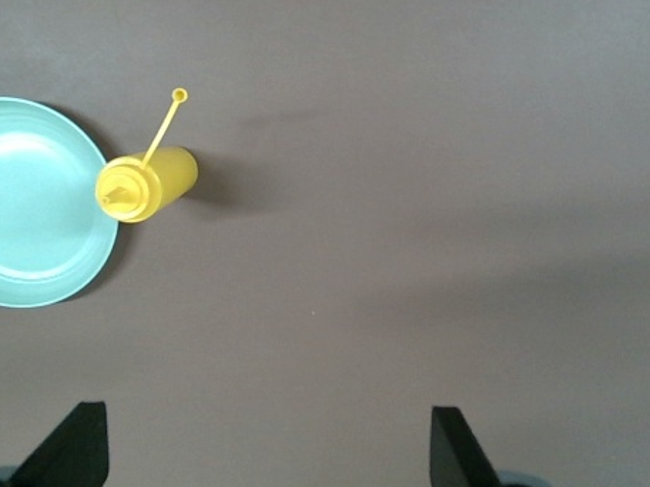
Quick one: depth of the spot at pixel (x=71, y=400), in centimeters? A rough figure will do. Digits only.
58
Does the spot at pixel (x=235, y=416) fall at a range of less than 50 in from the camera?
yes
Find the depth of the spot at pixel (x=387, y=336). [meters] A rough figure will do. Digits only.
0.57
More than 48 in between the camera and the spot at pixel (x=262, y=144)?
no
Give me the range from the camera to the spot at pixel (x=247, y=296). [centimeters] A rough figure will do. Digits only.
56
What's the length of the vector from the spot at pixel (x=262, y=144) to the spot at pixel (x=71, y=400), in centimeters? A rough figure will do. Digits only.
34
